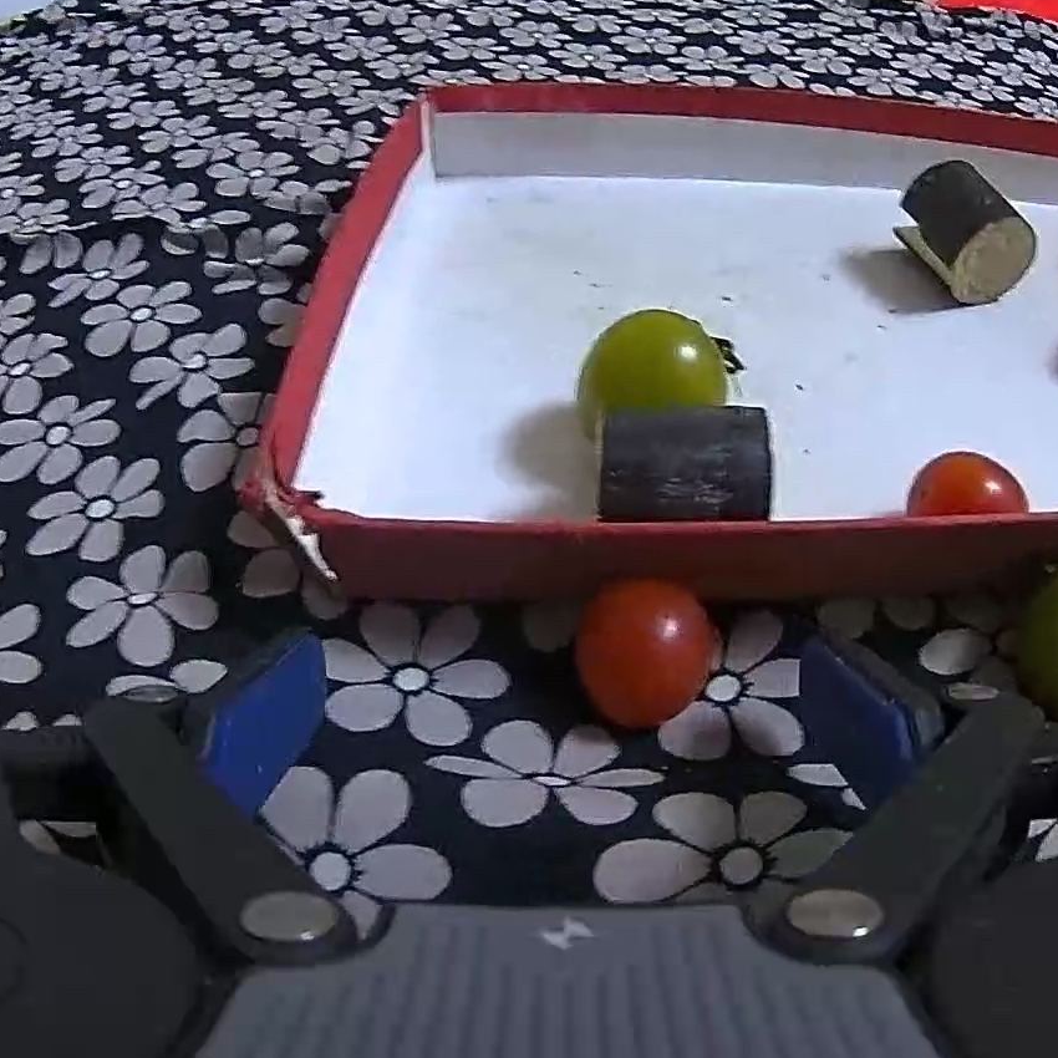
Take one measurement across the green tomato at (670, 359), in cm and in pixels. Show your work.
True size: about 3.3 cm
Opposite edges: (577, 385), (723, 345)
Size in the image = sqrt((723 - 577)^2 + (385 - 345)^2) = 151 px
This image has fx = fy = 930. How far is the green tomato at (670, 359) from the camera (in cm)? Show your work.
Distance = focal length * true size / size in the image = 930 * 3.3 / 151 = 20.3 cm
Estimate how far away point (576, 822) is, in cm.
13.4
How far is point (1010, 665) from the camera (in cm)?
17.3
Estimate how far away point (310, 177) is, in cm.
33.7
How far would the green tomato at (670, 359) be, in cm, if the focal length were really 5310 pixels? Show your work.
Distance = focal length * true size / size in the image = 5310 * 3.3 / 151 = 116.0 cm
